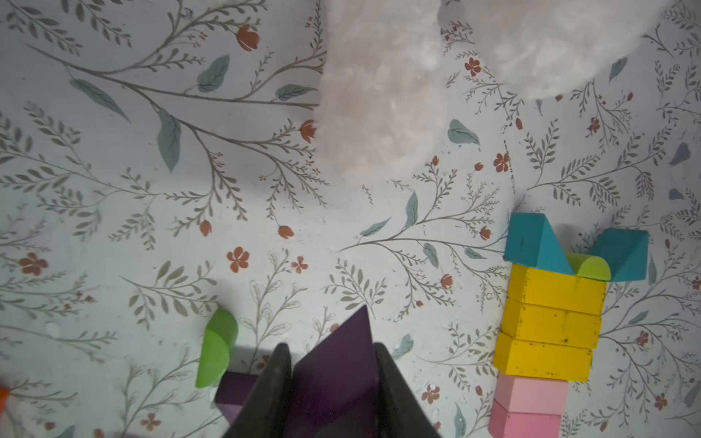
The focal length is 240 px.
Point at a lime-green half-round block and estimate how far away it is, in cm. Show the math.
Location: (222, 327)
Edge pixels: (202, 346), (231, 354)
Apparent size = sqrt((231 - 202)^2 + (354 - 346)^2) = 30 px
Real size: about 1.9 cm
Depth = focal length * real size / apparent size = 240 * 1.9 / 30 = 15.2 cm
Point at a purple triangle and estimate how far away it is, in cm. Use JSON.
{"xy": [237, 384], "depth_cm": 17.5}
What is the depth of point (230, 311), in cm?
17.9
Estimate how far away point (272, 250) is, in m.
0.180
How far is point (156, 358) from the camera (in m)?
0.172
